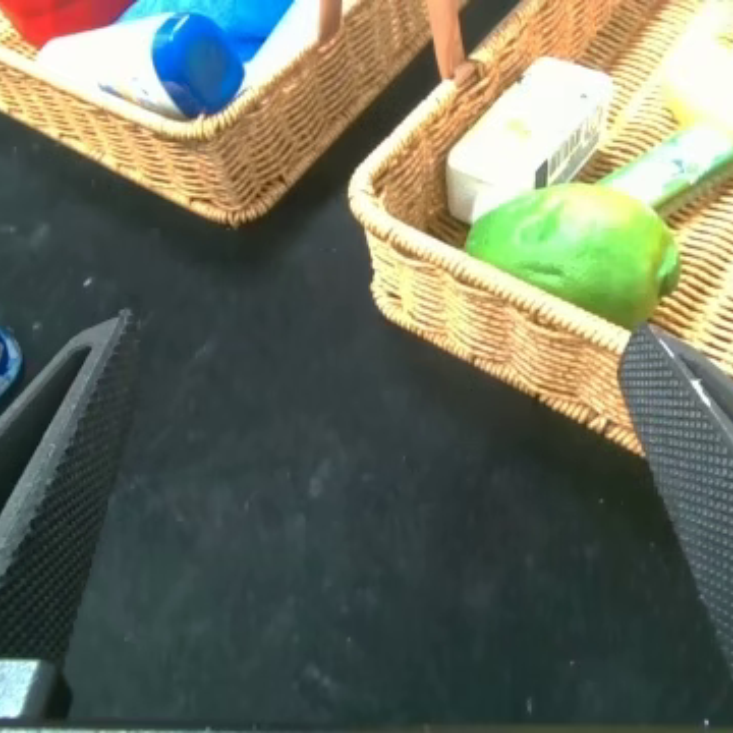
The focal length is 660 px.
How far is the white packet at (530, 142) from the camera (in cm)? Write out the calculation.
Real span ≈ 9.2 cm
Opposite edges: (457, 216), (600, 73)
Span in pixels = √((600 - 457)² + (216 - 73)²) = 202 px
Depth = focal length × real span / span in pixels = 660 × 9.2 / 202 = 30.1 cm
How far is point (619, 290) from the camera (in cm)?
23.5
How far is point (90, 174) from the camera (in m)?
0.423
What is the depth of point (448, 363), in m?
0.301
